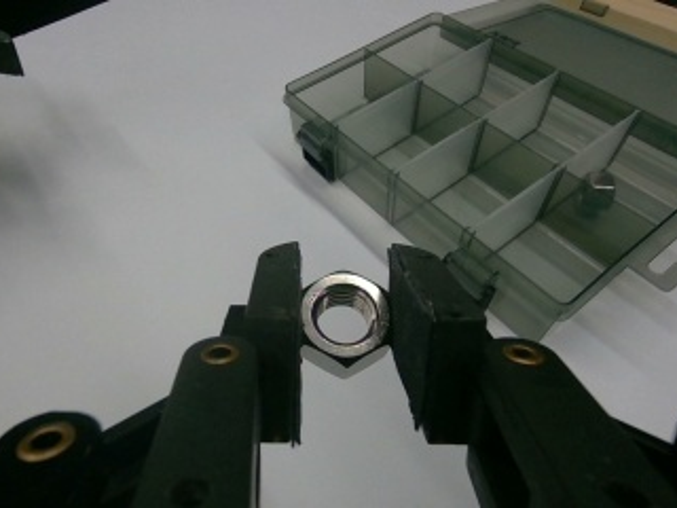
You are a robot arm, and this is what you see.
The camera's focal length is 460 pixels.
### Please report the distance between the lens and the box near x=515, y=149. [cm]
24.4

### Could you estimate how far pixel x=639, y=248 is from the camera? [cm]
20.0

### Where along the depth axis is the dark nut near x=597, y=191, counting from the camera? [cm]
22.0

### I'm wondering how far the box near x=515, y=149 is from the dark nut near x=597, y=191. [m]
0.045

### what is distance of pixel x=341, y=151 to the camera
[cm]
25.4

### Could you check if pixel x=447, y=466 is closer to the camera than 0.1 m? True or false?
false

